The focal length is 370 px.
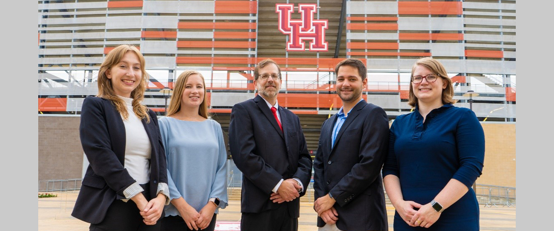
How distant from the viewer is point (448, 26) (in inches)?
829

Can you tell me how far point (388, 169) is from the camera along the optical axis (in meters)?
2.78

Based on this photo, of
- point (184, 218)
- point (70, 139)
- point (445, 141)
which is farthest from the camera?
point (70, 139)

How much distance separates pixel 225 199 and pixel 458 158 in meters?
1.82

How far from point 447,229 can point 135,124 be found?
2.16m

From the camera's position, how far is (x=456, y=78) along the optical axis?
2067 cm

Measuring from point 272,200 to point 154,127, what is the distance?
1.07 m

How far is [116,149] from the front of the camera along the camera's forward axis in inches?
92.3

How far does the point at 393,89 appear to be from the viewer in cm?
2069

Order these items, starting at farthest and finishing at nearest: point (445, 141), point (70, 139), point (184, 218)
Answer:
1. point (70, 139)
2. point (184, 218)
3. point (445, 141)

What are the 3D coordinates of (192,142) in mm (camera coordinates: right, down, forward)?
(-698, 224, 3094)

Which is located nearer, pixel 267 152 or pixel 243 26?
pixel 267 152

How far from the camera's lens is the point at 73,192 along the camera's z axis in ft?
62.7

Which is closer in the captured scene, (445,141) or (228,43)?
(445,141)

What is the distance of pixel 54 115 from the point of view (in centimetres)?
2078

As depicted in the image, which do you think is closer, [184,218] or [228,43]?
[184,218]

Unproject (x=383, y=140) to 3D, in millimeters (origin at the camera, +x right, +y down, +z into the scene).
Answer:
(814, 187, 2846)

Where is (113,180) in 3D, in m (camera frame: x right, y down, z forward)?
(-0.98, 0.39, 2.23)

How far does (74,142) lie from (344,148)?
69.2ft

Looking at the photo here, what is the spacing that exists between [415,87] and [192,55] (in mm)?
19883

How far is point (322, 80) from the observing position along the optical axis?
21.0m

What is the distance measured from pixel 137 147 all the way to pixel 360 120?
65.3 inches

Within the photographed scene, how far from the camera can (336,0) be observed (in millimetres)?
22203
